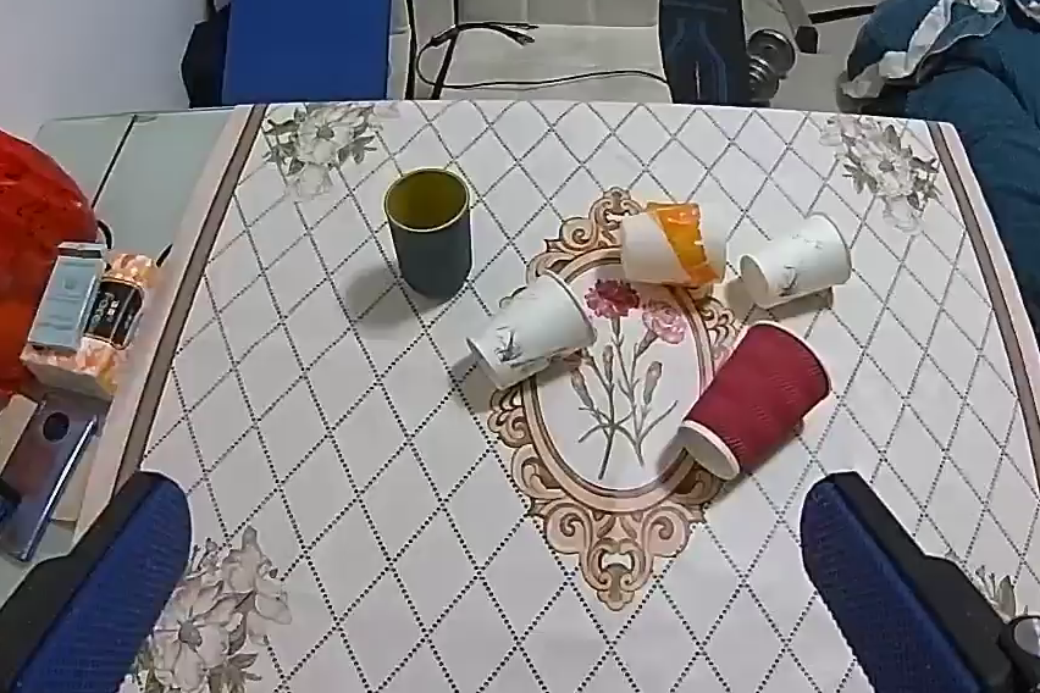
Input: How long is the white paper cup seen at 543,323 in reality, in millimetres? Digits only.
Output: 95
Input: What's the depth to the white diamond-pattern cloth, in millimetres? Digits only.
Output: 516
Input: Does a 120 mm opening suffice to grasp the white paper cup seen at 543,323 across its width? Answer yes or no.
Output: yes
Input: Taking depth into account, what's the distance between the small white cup seen at 645,247 and the white diamond-pattern cloth seen at 380,626, in millimetres? Digits only.
Output: 390
